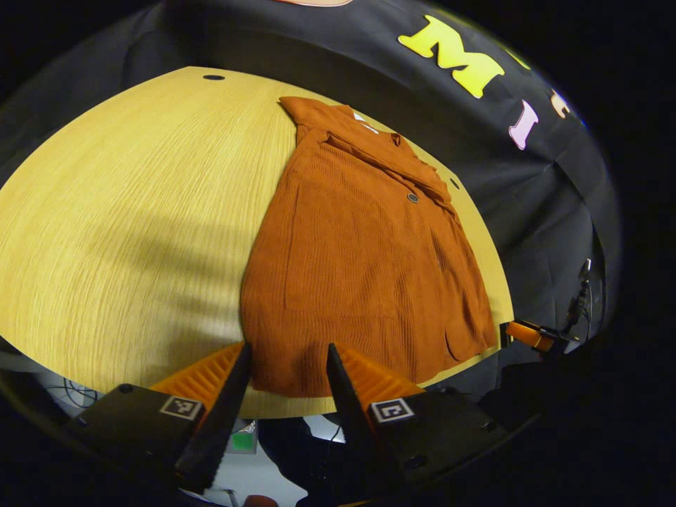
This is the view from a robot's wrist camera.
| the point at (x=265, y=117) depth estimate (inches) | 10.5 |
| depth to the point at (x=265, y=103) (inches) | 11.8 |
| the rust-orange ribbed knit garment at (x=368, y=267) camera distance (inches) | 8.4 |
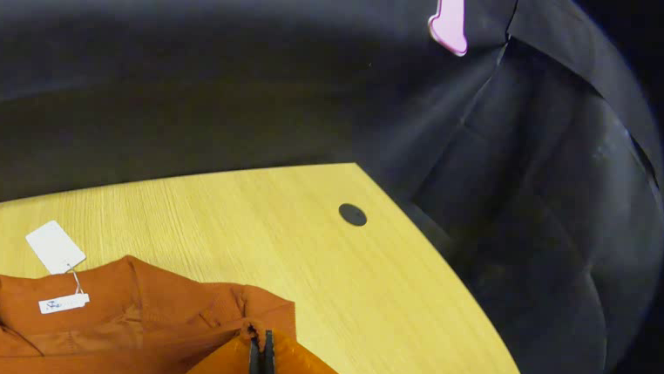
| the shirt at (x=59, y=364) depth estimate (inches) | 3.6 |
| depth to the table at (x=321, y=268) (inches) | 13.7 |
| the sleeve at (x=240, y=309) camera distance (inches) | 9.4 |
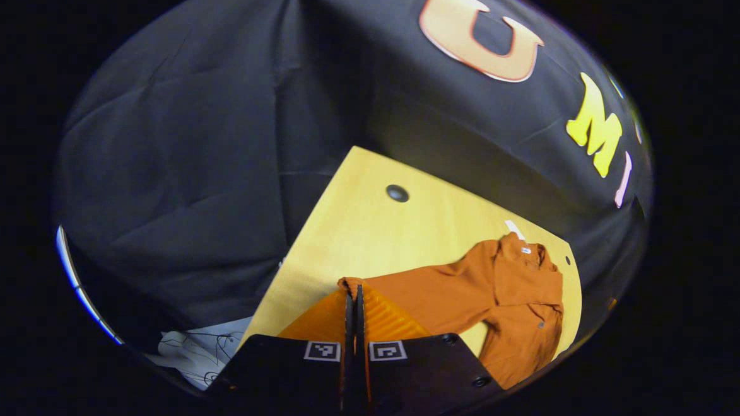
| the point at (x=511, y=105) depth estimate (inches) | 11.7 |
| depth to the point at (x=521, y=271) (inches) | 12.6 |
| the pale wood-grain bench at (x=365, y=225) camera distance (inches) | 13.2 |
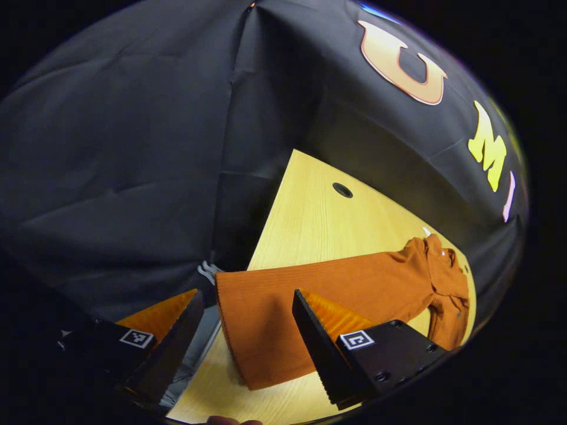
| the garment at (x=349, y=284) depth estimate (inches) | 8.0 |
| depth to the point at (x=402, y=271) (inches) | 10.1 |
| the point at (x=247, y=111) camera distance (inches) | 15.4 |
